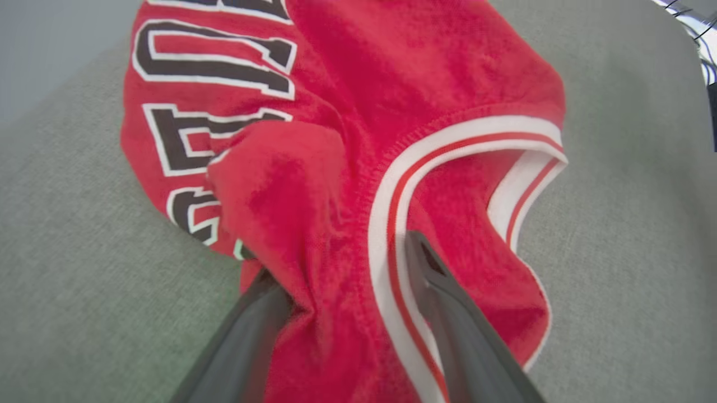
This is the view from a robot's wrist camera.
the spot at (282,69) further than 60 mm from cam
yes
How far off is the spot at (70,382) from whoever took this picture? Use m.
Estimated at 0.097 m.
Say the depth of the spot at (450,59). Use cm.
Estimated at 12.5 cm.
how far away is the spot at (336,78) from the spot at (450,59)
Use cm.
Somewhere around 5.4 cm.
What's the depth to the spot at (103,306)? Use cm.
It's about 11.0 cm away.
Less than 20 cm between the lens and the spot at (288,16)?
yes
